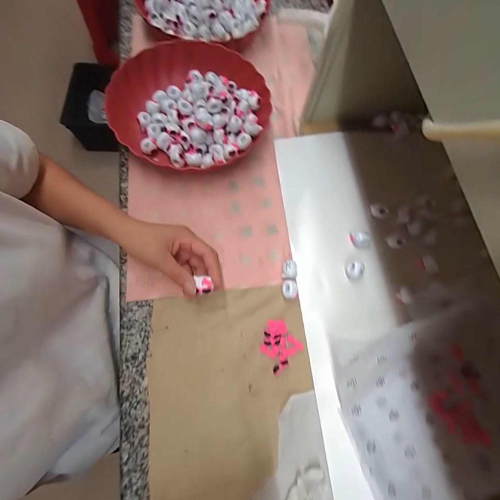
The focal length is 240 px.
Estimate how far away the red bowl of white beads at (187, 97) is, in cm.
39.9
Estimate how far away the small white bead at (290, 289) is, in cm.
34.0
